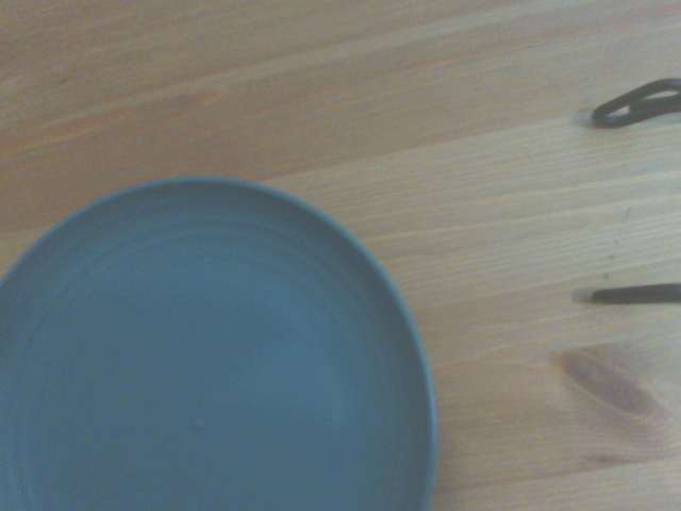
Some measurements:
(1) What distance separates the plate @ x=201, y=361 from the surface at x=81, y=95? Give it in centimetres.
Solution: 13.7 centimetres
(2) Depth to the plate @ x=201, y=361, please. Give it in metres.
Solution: 0.272 metres
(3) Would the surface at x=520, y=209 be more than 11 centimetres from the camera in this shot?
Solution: yep
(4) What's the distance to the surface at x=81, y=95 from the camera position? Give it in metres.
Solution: 0.300 metres
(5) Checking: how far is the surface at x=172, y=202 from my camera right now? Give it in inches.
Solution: 10.8 inches
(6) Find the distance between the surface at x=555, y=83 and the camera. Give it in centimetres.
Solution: 27.2 centimetres
